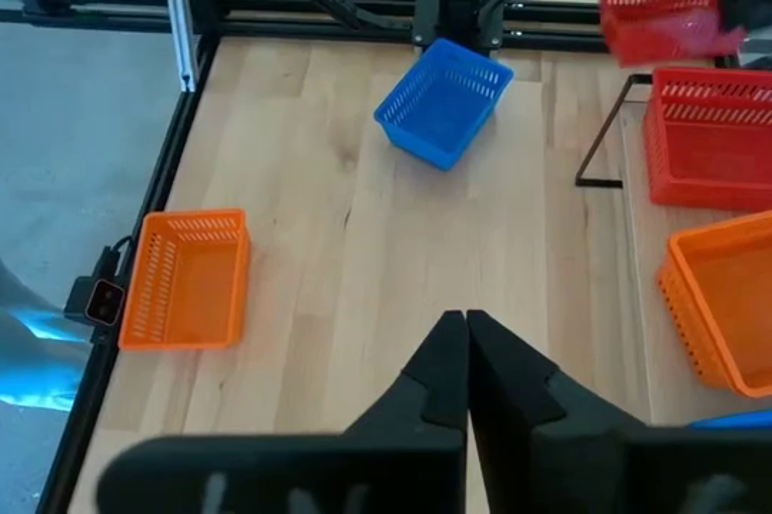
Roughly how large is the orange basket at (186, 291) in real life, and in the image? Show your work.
Actual size ≈ 15.4 cm
Edges: (180, 349), (190, 212)
Size in pixels = √((190 − 180)² + (349 − 212)²) = 137 px
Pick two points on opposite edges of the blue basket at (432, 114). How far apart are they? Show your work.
Actual size ≈ 15.7 cm
Edges: (406, 150), (475, 52)
Size in pixels = √((475 − 406)² + (150 − 52)²) = 120 px
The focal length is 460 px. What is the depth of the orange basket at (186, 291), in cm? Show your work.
Distance from the camera = focal length × actual size ÷ size in pixels = 460 × 15.4 ÷ 137 = 51.7 cm
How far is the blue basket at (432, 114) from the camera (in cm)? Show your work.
Distance from the camera = focal length × actual size ÷ size in pixels = 460 × 15.7 ÷ 120 = 60.2 cm
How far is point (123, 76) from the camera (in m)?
1.71
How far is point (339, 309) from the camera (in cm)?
52.4
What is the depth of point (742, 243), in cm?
34.5
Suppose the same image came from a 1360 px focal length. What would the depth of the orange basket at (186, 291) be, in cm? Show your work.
Distance from the camera = focal length × actual size ÷ size in pixels = 1360 × 15.4 ÷ 137 = 152.9 cm
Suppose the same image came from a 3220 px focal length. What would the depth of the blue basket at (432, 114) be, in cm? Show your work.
Distance from the camera = focal length × actual size ÷ size in pixels = 3220 × 15.7 ÷ 120 = 421.3 cm
